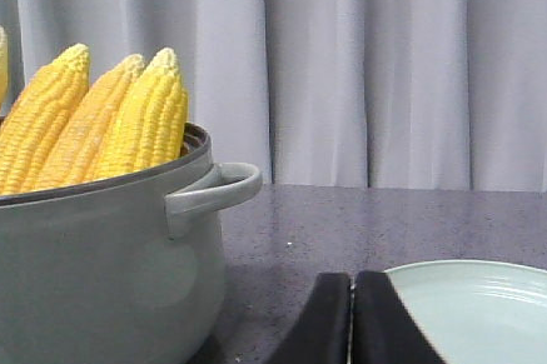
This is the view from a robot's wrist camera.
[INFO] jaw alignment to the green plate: right by 4.5 inches, down by 6.9 inches
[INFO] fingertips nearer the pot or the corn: the pot
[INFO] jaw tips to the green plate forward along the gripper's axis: 8.6 inches
